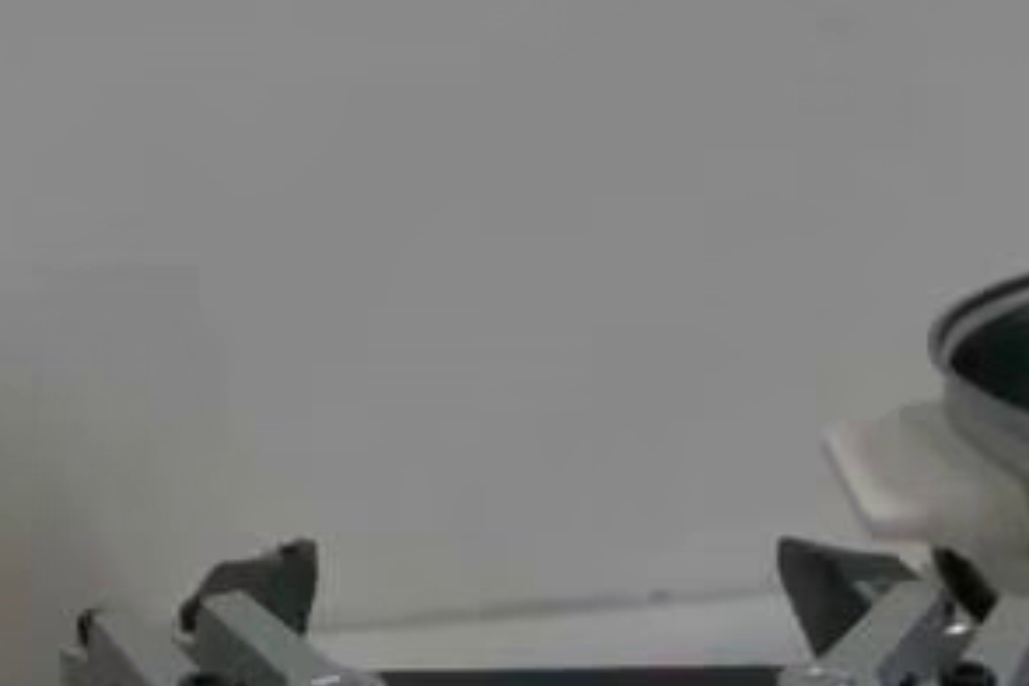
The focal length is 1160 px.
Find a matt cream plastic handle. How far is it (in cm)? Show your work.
Position in the image: (936, 495)
Endpoints: (856, 511), (1000, 468)
Apparent span = √((1000 − 856)² + (511 − 468)²) = 150 px
True span ≈ 4.3 cm
Distance from the camera = focal length × true span ÷ apparent span = 1160 × 4.3 ÷ 150 = 33.3 cm
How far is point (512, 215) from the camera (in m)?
0.674
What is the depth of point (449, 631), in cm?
70.4
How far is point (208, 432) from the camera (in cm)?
71.4
